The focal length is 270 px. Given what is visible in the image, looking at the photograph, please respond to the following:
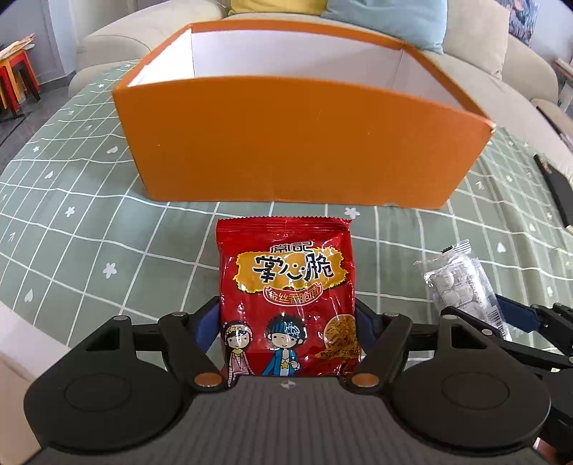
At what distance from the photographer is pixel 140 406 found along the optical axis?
4.5 cm

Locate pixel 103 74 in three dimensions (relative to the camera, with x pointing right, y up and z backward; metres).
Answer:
(-0.398, 0.356, -0.388)

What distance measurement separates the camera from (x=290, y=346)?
0.117 meters

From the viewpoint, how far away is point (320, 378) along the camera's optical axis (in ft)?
0.201

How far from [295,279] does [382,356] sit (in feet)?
0.225

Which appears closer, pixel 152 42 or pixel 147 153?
pixel 147 153

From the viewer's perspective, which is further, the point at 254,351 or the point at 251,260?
the point at 251,260

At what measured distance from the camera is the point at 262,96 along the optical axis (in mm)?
128

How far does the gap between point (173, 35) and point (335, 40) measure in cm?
18.9

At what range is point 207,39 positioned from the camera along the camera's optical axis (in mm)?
244

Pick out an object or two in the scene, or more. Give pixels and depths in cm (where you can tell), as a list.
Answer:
- open orange box [287,143]: 15.7 cm
- red snack bag [287,286]: 13.0 cm
- green checked tablecloth [90,229]: 19.1 cm
- candy bag [462,283]

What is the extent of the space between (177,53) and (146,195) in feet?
0.504

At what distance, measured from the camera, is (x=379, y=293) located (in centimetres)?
18.5

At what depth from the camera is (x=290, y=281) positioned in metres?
0.131

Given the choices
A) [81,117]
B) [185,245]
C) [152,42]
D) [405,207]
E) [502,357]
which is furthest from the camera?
[152,42]

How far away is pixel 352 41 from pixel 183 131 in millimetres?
257

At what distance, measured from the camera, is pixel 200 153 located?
0.519 feet

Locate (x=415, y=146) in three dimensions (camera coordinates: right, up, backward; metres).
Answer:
(0.087, 0.064, -0.159)
